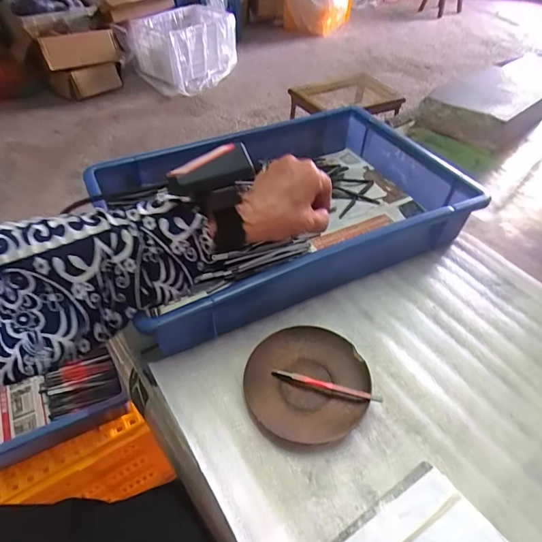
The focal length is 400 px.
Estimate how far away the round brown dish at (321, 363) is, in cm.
37.7
